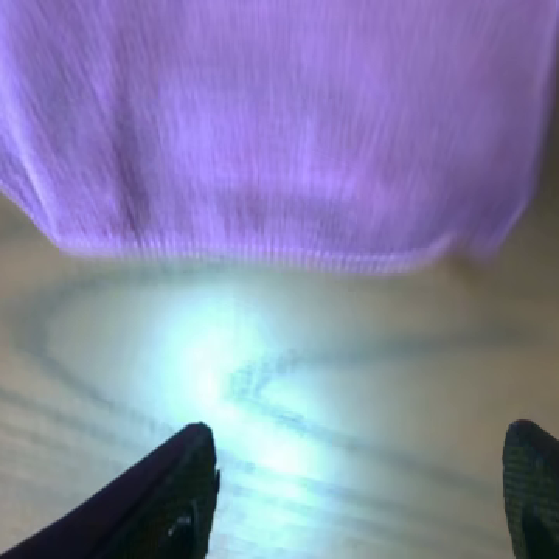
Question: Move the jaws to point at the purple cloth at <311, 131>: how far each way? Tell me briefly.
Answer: Approximately 0.016m to the left and 0.043m up.

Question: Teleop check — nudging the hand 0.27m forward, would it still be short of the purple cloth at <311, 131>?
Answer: No.

